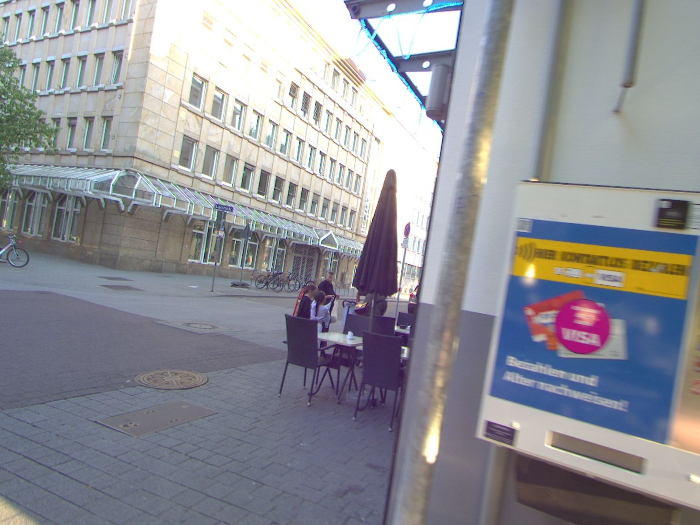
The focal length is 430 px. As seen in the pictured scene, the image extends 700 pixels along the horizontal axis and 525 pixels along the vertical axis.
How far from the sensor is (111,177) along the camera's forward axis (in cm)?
1918

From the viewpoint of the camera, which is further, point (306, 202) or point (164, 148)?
point (306, 202)

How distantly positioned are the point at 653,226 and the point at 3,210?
32.2 m

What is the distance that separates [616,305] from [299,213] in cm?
2975

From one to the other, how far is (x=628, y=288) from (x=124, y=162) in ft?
72.6

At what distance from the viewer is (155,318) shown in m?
9.65

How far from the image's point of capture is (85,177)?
1942cm

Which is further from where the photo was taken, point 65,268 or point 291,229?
point 291,229

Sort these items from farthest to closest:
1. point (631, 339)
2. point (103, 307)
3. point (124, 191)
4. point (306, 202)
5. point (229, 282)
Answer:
point (306, 202) > point (229, 282) > point (124, 191) > point (103, 307) > point (631, 339)

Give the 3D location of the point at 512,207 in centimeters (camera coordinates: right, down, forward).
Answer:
(86, -28, 223)

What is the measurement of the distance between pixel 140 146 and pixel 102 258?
5.22 m

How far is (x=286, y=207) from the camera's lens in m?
29.4

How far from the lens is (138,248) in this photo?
2051 centimetres

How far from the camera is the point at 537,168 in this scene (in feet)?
6.97

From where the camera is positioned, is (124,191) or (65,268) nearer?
(65,268)

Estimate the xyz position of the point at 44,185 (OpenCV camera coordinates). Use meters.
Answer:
(-13.83, -3.35, 20.42)

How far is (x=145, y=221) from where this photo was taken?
20664 mm

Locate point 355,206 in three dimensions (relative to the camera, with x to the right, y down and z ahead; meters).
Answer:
(0.51, -4.71, 37.79)

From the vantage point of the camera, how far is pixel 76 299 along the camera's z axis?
10811 mm

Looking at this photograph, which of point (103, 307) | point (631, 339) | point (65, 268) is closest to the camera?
point (631, 339)

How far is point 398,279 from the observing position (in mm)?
5184

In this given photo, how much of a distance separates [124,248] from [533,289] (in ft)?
69.7

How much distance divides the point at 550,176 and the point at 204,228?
23.7 metres
